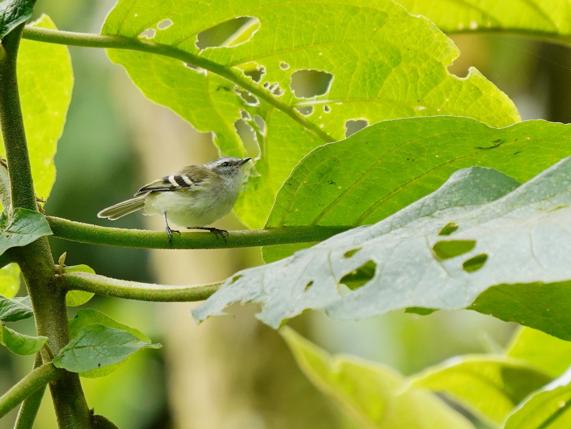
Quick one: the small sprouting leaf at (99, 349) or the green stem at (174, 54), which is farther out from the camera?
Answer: the green stem
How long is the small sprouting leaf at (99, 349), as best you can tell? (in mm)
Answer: That's around 64 millimeters.
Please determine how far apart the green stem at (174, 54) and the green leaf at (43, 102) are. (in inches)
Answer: 5.5 inches
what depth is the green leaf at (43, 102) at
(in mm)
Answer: Somewhere near 819 millimeters.
